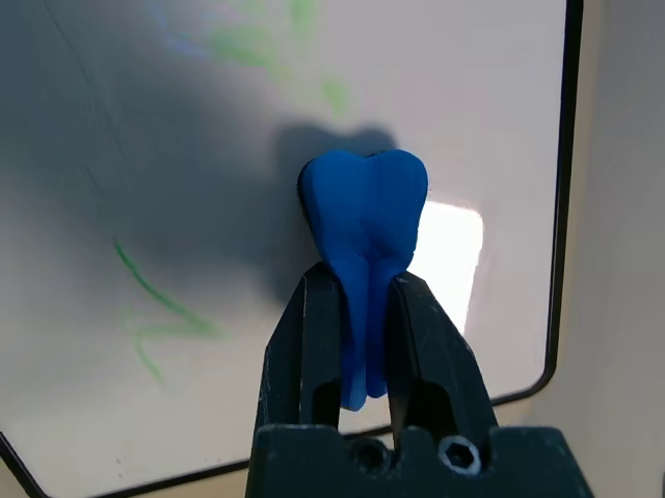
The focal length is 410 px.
Compute the depth of the blue eraser at (364, 208) in camera coordinates. No need to be exact. About 4 inches
Compute the depth of the point at (257, 343) in camera coordinates. No need to be exact. About 6 inches
Compute the depth of the point at (253, 255) in camera coordinates. No need to be exact. About 5 inches
Compute the depth of the point at (351, 257) in camera coordinates. No need to be exact. About 4 inches
Compute the depth of the point at (318, 202) in camera coordinates. No need to be exact. About 4 inches
Compute the depth of the point at (365, 384) in camera coordinates. No need to be exact. About 5 inches
